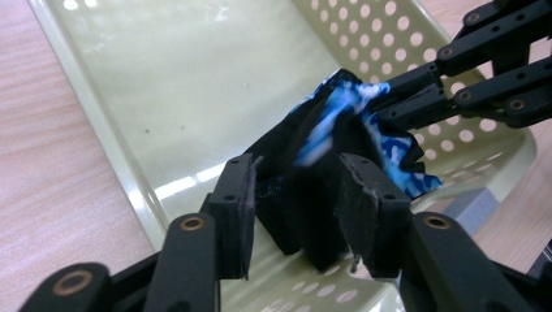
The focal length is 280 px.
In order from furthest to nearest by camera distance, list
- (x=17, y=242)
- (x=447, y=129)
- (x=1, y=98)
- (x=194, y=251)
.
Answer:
(x=447, y=129) → (x=1, y=98) → (x=17, y=242) → (x=194, y=251)

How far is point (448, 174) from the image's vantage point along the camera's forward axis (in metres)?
0.195

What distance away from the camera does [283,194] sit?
156 millimetres

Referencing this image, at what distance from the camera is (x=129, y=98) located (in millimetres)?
190

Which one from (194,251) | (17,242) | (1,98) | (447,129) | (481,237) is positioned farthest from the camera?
(481,237)

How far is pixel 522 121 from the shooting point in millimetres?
134

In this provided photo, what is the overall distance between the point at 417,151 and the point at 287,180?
89 mm

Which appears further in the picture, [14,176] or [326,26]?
[326,26]

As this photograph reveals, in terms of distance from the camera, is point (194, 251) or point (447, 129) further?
point (447, 129)

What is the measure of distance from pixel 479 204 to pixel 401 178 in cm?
4.6

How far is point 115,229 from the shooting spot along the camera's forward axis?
6.24 inches

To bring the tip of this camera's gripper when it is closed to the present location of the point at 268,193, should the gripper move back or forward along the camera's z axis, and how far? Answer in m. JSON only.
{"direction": "forward", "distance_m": 0.047}

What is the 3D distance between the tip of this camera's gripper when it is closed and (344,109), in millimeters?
60

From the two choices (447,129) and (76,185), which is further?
(447,129)

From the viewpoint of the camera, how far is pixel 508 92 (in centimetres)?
13.4

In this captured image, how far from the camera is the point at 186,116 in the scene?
0.198m

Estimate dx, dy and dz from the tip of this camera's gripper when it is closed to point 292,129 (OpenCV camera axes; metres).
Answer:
(0.000, -0.023, 0.052)

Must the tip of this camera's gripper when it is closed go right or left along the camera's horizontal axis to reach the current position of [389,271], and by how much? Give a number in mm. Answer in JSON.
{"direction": "right", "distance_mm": 21}

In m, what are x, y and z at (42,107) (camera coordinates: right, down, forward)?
(-0.143, -0.030, 0.171)

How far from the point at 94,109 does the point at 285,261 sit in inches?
5.29

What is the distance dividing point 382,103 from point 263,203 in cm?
9.5

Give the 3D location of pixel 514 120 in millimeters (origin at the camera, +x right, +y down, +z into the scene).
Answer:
(115, -17, 135)

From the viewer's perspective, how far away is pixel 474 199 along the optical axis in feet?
0.445

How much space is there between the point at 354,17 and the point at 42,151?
9.43 inches

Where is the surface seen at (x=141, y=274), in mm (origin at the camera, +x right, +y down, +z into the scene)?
(-30, 27, 63)

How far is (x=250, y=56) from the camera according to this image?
23.5 centimetres

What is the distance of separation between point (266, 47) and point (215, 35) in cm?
4.3
